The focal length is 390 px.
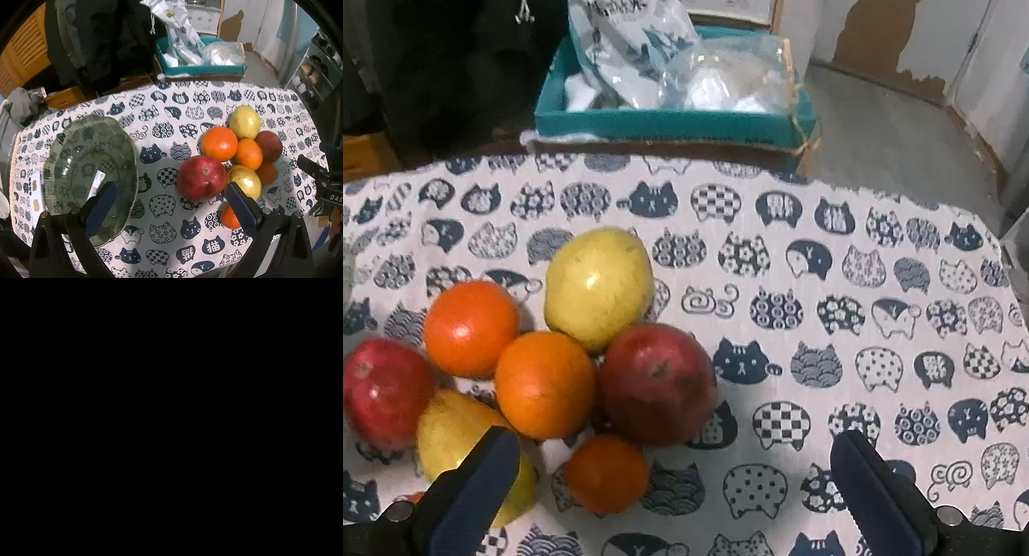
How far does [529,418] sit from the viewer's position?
0.586 ft

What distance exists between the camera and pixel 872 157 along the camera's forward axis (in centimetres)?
104.2

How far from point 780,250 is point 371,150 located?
91.1 cm

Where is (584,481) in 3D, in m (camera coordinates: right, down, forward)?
(-0.052, 0.103, 0.172)

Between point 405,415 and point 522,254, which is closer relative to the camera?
point 405,415

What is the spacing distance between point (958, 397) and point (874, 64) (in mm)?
1559

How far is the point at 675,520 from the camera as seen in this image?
0.19m

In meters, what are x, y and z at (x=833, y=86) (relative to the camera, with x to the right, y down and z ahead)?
(0.560, -0.751, 1.274)

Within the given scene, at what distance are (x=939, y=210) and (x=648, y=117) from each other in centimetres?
33.1

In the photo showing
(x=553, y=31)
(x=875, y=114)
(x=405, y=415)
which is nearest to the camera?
(x=405, y=415)

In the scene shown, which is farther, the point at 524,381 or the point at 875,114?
the point at 875,114

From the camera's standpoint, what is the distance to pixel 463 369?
0.640 feet

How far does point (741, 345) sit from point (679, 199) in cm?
12.7

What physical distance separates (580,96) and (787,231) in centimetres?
36.5

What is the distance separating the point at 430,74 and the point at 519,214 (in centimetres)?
39.6

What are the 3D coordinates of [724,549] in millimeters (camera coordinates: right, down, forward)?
(24, 153, 180)

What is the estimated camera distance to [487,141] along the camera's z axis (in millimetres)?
753

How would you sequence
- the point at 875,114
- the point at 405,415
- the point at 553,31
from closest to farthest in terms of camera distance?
the point at 405,415 → the point at 553,31 → the point at 875,114

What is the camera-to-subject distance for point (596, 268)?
0.21m

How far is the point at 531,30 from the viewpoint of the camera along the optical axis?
0.45 m

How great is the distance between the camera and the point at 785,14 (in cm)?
81.0

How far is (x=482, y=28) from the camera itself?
455 millimetres
